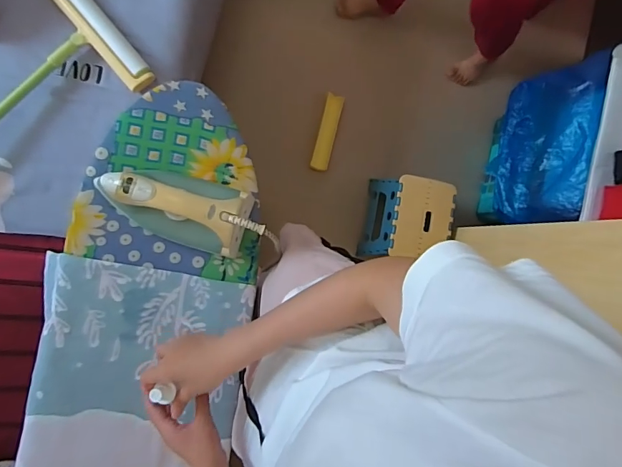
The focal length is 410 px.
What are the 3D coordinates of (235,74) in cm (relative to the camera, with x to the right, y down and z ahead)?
(-22.3, -47.2, 121.0)

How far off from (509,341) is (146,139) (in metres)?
0.620

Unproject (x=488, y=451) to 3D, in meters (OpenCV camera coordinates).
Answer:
(0.077, 0.095, 0.177)

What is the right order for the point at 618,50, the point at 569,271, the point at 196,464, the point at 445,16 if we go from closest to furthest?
the point at 196,464 < the point at 569,271 < the point at 618,50 < the point at 445,16

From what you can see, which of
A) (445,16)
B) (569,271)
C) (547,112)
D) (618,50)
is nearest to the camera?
(569,271)

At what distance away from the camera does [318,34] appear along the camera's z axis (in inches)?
53.61

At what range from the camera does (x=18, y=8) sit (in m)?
0.828

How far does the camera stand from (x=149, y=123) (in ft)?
2.179

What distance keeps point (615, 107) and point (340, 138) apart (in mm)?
755

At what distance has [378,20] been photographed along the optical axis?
1.395 m

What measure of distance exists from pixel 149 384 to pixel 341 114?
1077 millimetres

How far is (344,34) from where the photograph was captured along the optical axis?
1.381 metres

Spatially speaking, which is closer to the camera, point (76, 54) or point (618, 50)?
point (76, 54)

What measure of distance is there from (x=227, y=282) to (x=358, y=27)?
1.105 meters

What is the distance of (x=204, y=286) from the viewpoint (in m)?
0.670

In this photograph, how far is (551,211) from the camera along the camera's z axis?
113.0 cm

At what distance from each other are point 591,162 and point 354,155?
660mm

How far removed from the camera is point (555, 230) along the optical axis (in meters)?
0.845

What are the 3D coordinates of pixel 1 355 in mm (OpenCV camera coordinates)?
(-724, 285, 956)

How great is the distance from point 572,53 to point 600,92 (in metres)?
0.737

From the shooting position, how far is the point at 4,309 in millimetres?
940

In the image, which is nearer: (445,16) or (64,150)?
(64,150)

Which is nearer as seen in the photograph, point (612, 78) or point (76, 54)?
point (76, 54)
